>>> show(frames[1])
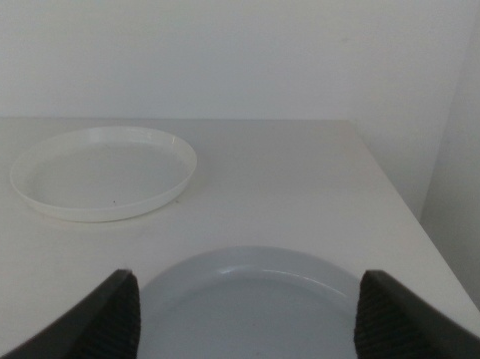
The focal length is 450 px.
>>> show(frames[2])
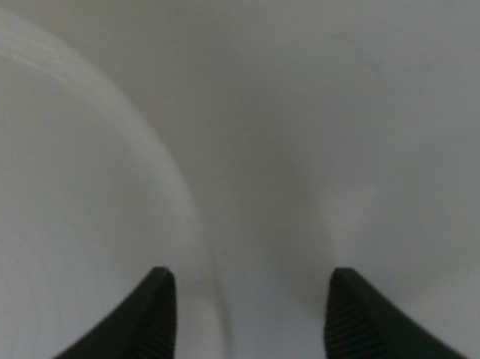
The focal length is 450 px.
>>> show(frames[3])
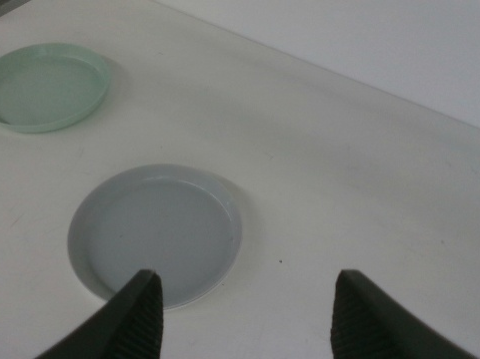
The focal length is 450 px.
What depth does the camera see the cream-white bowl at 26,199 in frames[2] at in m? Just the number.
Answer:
0.140
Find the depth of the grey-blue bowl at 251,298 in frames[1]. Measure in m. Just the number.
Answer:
0.336
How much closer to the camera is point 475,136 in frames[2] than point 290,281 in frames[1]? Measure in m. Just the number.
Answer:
0.232
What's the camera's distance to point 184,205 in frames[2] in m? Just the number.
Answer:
0.131
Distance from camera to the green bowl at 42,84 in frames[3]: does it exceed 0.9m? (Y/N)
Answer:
N.
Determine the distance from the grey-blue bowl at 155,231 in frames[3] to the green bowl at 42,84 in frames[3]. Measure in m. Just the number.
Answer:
0.327
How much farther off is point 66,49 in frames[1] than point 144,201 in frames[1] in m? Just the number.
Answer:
0.159
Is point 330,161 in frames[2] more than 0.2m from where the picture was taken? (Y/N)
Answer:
N.
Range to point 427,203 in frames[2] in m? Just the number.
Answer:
0.121
